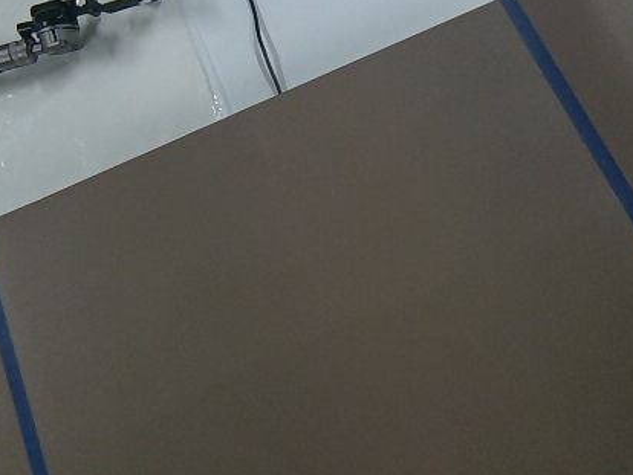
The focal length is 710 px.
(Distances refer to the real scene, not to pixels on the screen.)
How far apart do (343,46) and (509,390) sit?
12.61 inches

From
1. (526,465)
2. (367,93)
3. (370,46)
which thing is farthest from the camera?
(370,46)

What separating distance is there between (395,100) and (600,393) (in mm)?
219

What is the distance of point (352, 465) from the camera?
42.5 centimetres

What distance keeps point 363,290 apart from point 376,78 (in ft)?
0.47

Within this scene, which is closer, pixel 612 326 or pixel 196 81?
pixel 612 326

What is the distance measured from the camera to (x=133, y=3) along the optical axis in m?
0.62

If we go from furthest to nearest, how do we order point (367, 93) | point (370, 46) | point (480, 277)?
point (370, 46)
point (367, 93)
point (480, 277)

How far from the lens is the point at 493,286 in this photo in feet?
1.44

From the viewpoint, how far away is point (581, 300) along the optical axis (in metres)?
0.43

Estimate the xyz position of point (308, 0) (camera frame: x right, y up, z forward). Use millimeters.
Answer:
(-7, 207, 616)

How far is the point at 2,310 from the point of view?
0.47 meters

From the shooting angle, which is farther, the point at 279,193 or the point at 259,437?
the point at 279,193

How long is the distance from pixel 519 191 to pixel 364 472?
0.642 ft

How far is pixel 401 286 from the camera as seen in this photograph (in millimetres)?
446

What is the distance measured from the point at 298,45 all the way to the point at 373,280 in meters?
0.25

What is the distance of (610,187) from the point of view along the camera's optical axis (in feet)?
1.46

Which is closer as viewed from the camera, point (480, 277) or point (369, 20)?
point (480, 277)

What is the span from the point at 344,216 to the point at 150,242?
131 millimetres

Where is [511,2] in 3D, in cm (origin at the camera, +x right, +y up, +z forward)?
(13.1, 15.8, 48.0)

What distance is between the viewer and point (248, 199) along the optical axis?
0.47m

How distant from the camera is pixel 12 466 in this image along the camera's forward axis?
0.45 metres

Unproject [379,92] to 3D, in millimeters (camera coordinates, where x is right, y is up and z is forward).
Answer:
(42, 98, 477)
